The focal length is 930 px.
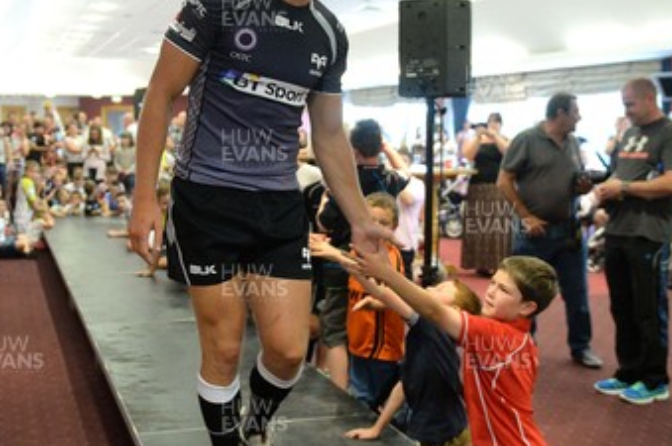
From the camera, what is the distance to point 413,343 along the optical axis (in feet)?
10.5

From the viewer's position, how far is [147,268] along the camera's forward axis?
7344 mm

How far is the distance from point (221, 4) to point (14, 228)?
9637 mm

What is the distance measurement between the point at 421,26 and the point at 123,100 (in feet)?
89.1

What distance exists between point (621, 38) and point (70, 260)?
9.50m

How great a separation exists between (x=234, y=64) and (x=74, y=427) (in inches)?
119

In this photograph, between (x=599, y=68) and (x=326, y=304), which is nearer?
(x=326, y=304)

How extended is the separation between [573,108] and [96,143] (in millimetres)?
9610

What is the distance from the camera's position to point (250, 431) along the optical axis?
268 centimetres

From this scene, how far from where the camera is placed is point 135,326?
17.9 feet

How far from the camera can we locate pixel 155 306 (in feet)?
19.9

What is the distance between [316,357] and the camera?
5.03m

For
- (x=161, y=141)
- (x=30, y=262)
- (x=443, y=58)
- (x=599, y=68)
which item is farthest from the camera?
(x=599, y=68)

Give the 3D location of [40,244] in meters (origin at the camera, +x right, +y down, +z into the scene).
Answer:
(-3.57, 0.26, 11.04)

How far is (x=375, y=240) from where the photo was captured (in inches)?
104

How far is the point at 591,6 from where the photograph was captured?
1365cm

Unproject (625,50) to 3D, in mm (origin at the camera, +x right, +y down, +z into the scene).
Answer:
(4281, -2560, 14221)

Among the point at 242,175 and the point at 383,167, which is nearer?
the point at 242,175

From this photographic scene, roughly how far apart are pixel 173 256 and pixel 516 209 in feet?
12.3

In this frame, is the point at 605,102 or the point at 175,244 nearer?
the point at 175,244

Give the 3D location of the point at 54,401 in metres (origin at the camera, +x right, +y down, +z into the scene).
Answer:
(-1.59, 1.01, 5.15)

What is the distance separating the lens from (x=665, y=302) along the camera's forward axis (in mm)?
5455

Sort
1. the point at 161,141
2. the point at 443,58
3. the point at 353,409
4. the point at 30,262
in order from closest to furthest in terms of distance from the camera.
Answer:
the point at 161,141 → the point at 353,409 → the point at 443,58 → the point at 30,262
